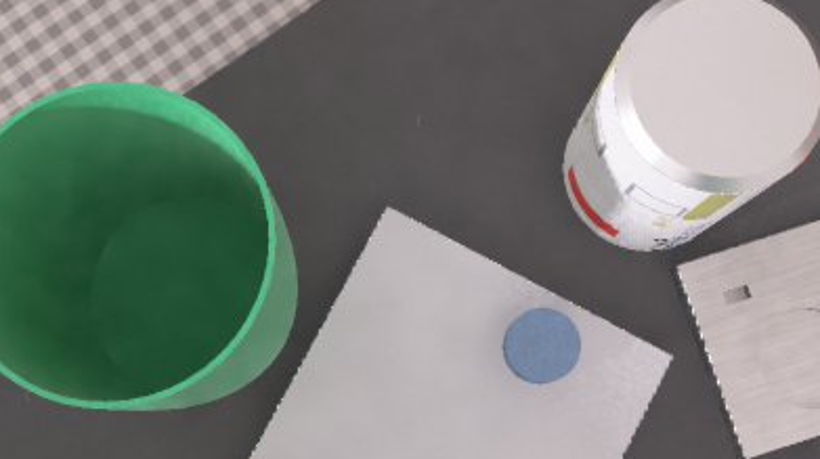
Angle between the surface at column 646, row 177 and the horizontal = 89°
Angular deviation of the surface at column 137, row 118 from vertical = 1°
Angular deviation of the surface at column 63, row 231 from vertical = 3°
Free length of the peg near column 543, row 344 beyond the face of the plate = 1.5cm
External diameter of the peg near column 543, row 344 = 2.8cm
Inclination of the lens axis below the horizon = 80°
